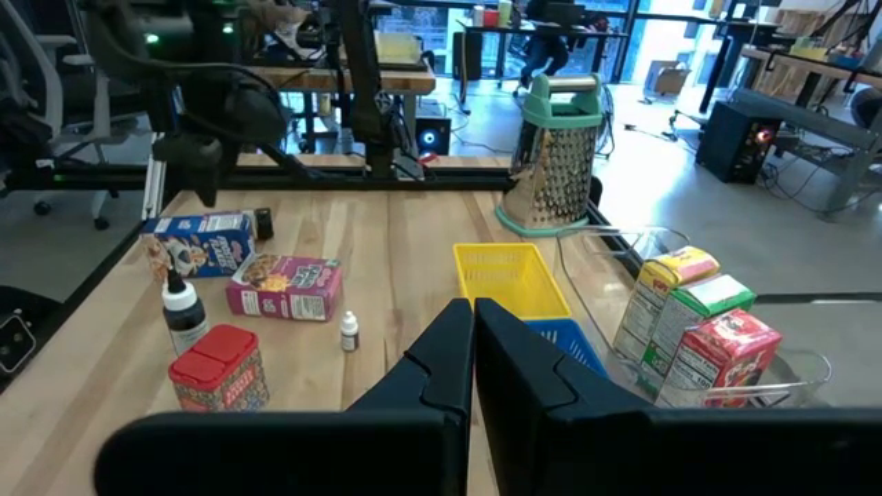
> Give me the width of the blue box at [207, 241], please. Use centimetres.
8 centimetres
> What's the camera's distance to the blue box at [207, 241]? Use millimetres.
559 millimetres
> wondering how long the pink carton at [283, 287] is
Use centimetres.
13 centimetres
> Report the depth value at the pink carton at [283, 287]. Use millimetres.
516 millimetres
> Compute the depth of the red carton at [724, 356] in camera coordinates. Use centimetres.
35 centimetres
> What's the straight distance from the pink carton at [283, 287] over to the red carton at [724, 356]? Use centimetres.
44 centimetres
